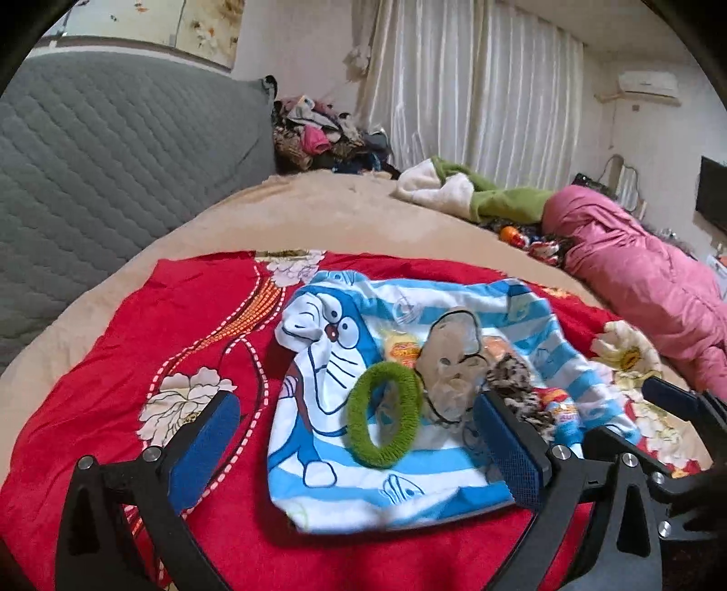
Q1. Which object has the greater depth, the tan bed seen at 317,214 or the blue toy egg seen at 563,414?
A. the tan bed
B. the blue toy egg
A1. A

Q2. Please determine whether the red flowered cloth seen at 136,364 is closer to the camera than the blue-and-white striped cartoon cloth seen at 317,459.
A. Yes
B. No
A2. B

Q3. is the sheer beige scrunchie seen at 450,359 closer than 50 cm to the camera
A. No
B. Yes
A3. B

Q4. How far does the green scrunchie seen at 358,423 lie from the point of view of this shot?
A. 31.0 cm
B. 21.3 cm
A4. B

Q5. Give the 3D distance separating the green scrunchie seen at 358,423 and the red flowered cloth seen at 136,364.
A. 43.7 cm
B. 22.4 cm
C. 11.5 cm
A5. B

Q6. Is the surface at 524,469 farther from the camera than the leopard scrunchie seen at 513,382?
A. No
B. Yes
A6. A

